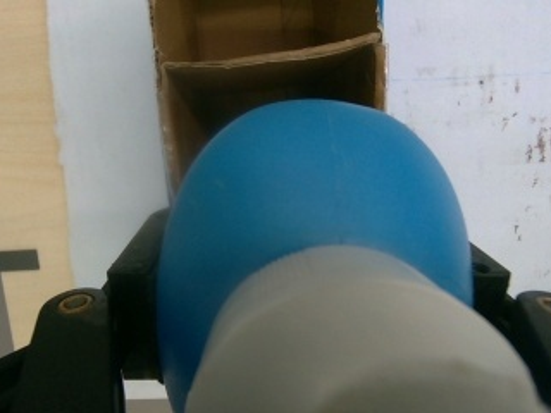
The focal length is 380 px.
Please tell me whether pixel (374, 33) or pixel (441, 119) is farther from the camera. pixel (441, 119)
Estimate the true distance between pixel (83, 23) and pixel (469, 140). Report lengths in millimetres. 354
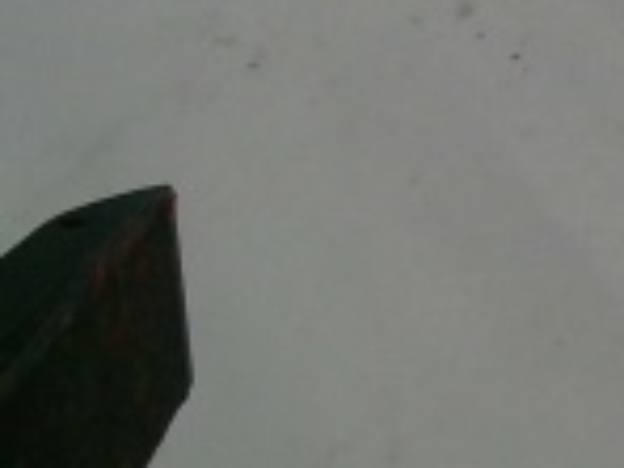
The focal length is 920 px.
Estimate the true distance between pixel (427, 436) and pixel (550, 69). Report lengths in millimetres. 103
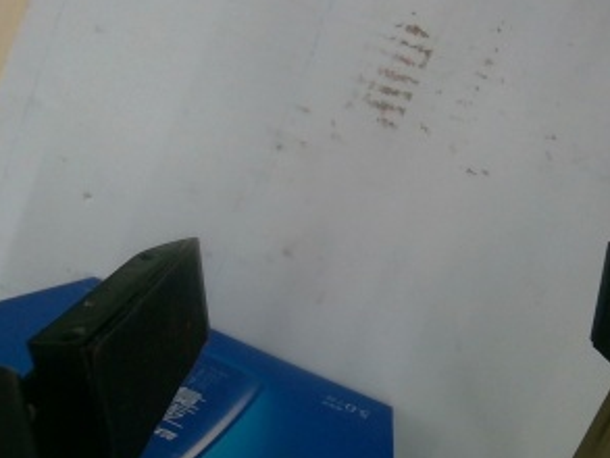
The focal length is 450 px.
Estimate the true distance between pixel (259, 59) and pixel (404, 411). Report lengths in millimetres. 278
